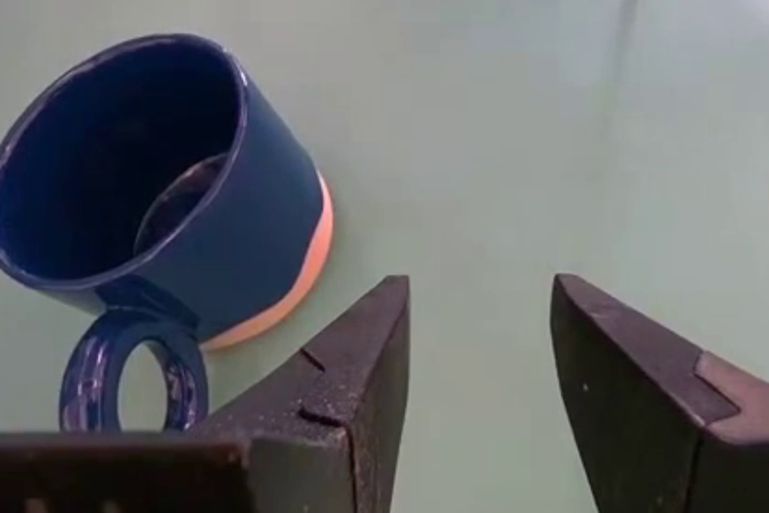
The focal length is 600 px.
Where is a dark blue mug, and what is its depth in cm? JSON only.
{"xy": [156, 209], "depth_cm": 28.5}
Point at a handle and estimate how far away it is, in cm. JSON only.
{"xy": [129, 328], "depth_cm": 19.5}
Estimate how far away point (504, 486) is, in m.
0.210
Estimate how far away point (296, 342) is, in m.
0.255
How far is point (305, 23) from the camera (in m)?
0.347
